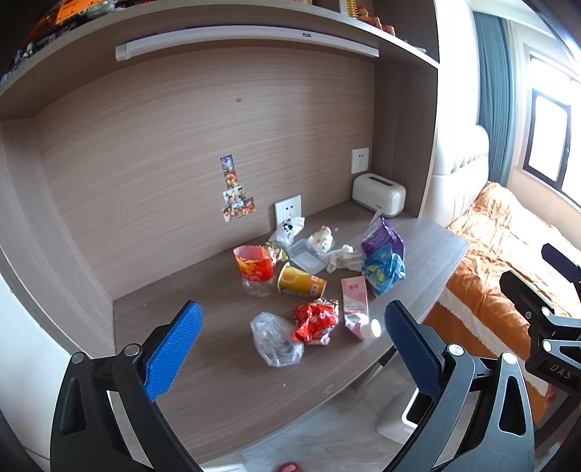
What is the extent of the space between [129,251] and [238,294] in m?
0.28

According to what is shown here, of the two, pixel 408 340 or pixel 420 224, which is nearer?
pixel 408 340

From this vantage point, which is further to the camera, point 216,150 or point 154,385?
point 216,150

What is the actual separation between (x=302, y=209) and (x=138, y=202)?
1.492 ft

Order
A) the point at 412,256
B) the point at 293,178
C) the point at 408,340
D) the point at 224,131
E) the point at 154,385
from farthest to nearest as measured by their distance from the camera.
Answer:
the point at 293,178 → the point at 412,256 → the point at 224,131 → the point at 408,340 → the point at 154,385

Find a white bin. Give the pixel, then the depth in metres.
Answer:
(403, 410), 0.615 metres

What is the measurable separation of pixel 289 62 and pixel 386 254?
493 mm

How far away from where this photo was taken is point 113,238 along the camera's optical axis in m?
0.38

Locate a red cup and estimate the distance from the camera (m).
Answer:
(253,262), 0.397 m

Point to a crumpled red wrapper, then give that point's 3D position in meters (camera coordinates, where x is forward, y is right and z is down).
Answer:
(314,321), at (0.343, 0.038, 0.128)

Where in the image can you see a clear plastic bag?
[276, 340]

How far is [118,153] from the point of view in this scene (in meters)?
0.31

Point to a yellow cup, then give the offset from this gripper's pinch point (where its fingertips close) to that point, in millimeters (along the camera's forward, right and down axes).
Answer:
(300, 283), offset (301, 18, 46)

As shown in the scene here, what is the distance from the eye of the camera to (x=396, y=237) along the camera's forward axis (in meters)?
0.46

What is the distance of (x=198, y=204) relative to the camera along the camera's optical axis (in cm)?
47.5

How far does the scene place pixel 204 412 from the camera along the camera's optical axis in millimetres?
256

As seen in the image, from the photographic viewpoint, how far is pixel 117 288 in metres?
0.43

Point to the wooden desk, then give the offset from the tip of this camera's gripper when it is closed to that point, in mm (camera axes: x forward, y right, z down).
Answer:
(203, 363), offset (199, -152, 178)

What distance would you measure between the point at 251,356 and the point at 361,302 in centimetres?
23.2

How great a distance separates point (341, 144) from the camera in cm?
62.7

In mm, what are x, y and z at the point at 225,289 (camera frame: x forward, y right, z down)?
(473, -144, 104)

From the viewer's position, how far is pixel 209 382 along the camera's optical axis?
30.1cm

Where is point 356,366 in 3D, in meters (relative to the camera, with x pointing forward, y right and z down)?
(0.317, 0.108, 0.206)
